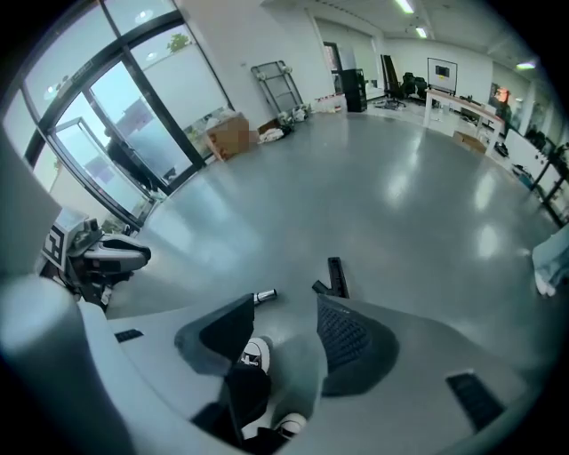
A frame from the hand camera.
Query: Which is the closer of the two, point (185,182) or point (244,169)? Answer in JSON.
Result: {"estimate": "point (244,169)"}
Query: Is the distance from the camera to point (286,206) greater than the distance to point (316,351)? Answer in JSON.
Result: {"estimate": true}
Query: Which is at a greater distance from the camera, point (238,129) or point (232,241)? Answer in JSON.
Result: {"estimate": "point (238,129)"}
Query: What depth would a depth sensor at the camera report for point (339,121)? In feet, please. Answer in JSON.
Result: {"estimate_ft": 4.5}
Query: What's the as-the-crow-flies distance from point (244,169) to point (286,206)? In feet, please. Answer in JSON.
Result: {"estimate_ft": 2.7}
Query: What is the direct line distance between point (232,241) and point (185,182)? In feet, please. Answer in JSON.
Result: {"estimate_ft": 6.3}
